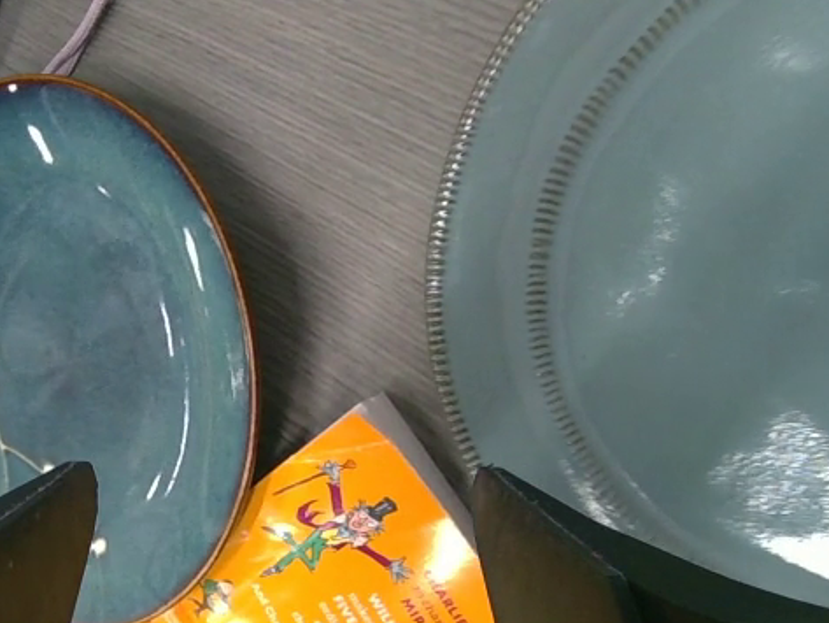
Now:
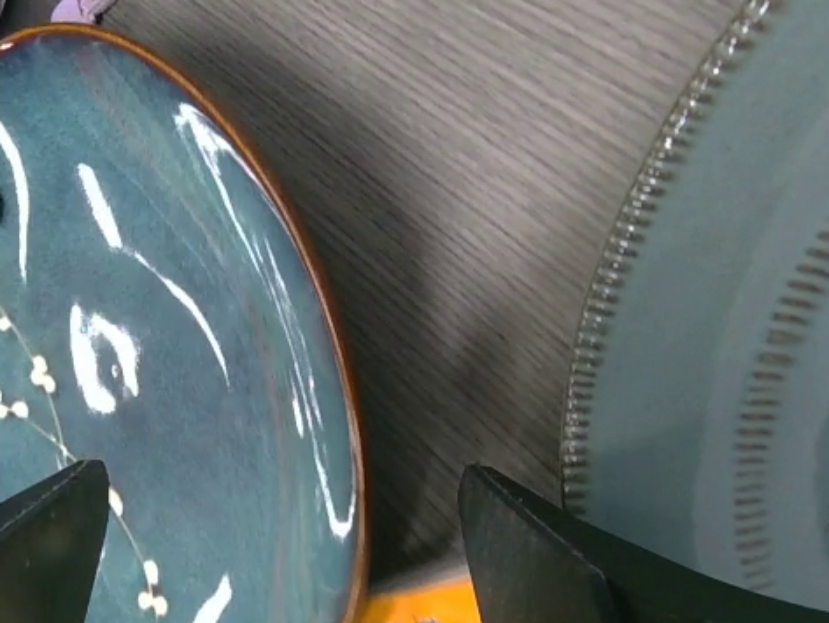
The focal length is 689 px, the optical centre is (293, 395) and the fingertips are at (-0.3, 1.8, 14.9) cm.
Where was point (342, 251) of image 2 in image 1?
[246, 239]
